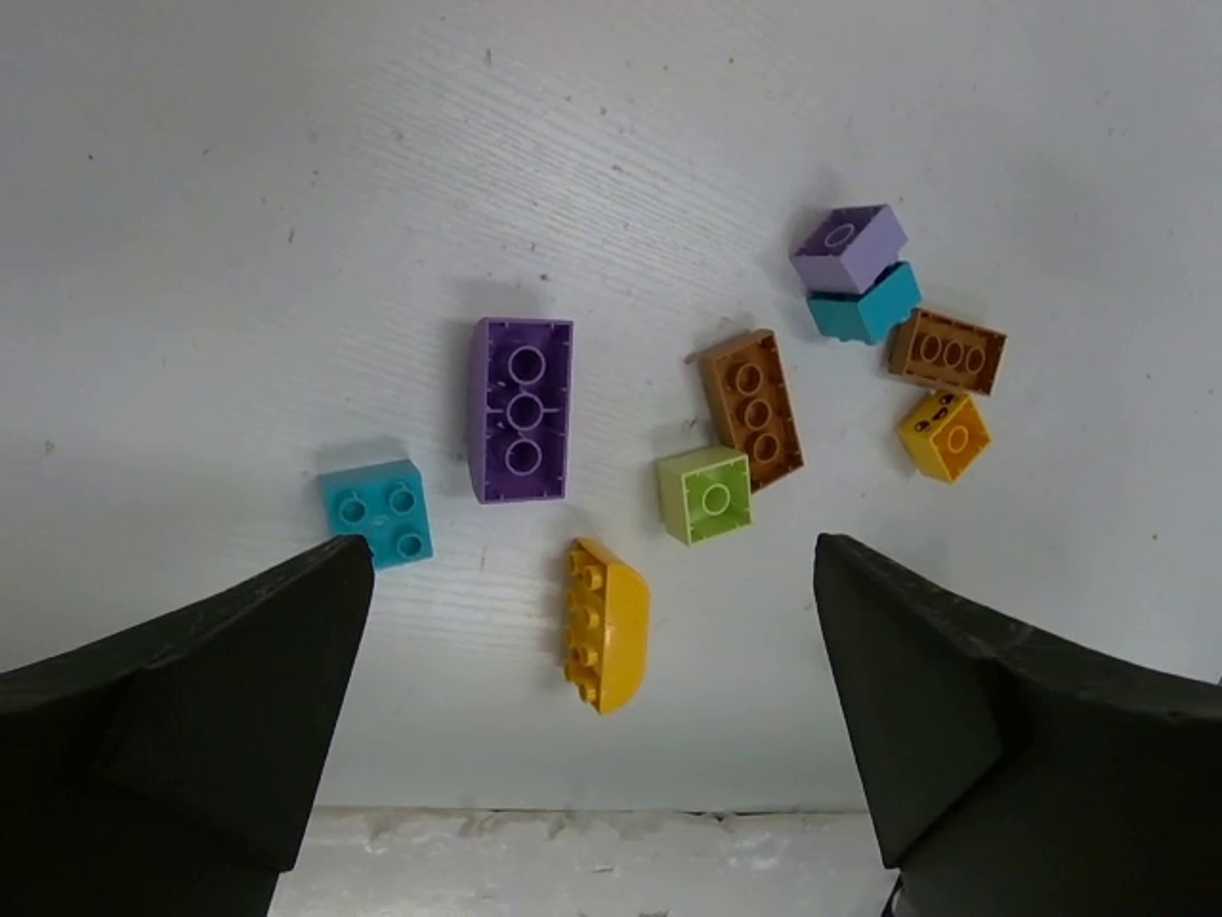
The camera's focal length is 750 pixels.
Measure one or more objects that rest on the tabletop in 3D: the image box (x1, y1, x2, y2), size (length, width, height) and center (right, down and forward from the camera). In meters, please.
- purple toy brick: [468, 319, 573, 502]; [0.062, 0.035, 0.023]; [-0.035, -0.017, 0.267] m
- yellow toy brick: [565, 539, 649, 714]; [0.063, 0.025, 0.030]; [-0.004, 0.064, 0.298] m
- purple toy brick: [790, 204, 907, 294]; [0.036, 0.023, 0.030]; [0.095, -0.086, 0.309] m
- lime green toy brick: [657, 447, 752, 546]; [0.035, 0.035, 0.022]; [0.036, 0.013, 0.310] m
- blue toy brick: [808, 262, 922, 346]; [0.034, 0.023, 0.031]; [0.107, -0.067, 0.319] m

